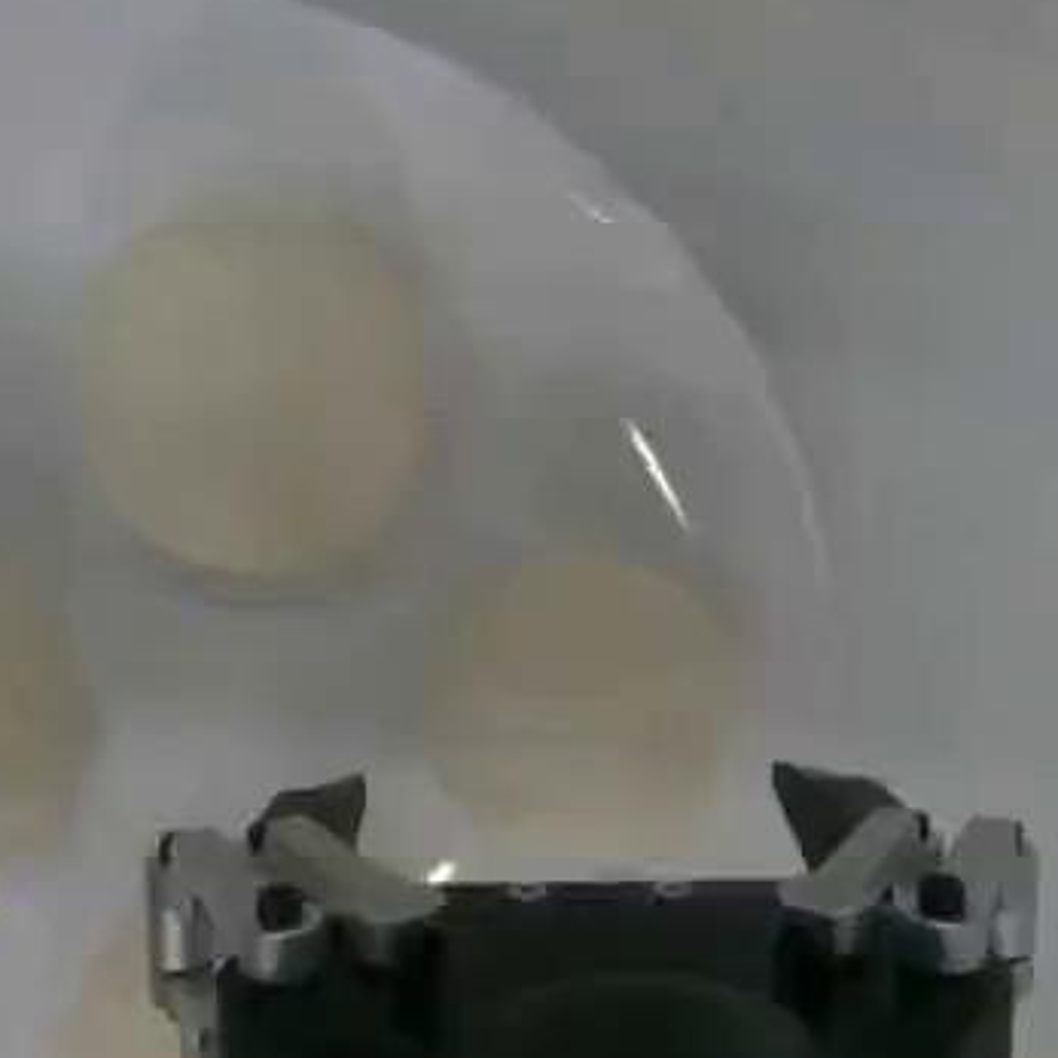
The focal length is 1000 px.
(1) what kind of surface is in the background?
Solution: it's a plain, blurry grey surface.
(2) How wide must the gripper open to fit around the steamed baozi at (251, 385)? Give it in millimetres.
Solution: Probably around 75 mm.
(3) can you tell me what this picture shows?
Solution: a blurry close-up of several pale yellowish round things with a shiny, curved-edged whitish object, and a dark gripper with grey jaws at the bottom.
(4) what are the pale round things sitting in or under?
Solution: they're in or under something whitish and glossy with a curved edge.
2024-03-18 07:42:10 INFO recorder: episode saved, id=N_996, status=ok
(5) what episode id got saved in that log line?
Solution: N_996
